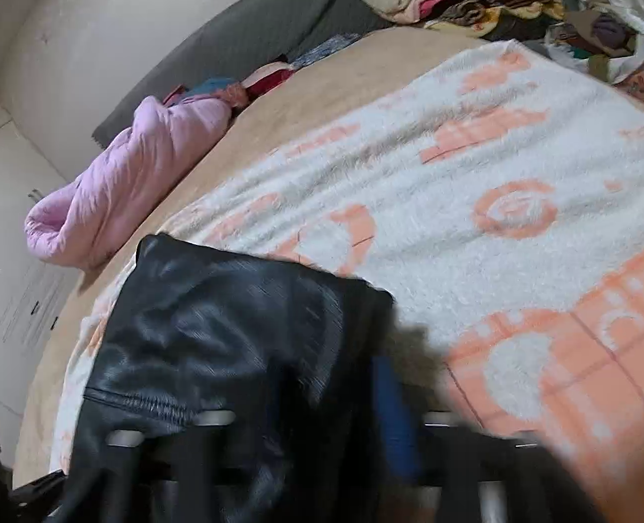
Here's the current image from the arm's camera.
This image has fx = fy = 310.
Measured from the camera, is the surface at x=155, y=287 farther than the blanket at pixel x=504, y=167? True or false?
False.
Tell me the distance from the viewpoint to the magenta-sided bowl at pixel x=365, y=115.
No magenta-sided bowl visible.
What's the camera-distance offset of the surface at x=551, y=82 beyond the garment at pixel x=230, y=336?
11.5 centimetres.
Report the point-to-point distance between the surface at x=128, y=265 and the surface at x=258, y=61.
151.3 centimetres.
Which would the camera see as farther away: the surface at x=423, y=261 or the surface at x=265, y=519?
The surface at x=423, y=261.
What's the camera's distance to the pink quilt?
82.6 centimetres.
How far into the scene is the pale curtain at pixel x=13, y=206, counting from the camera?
Not in view.
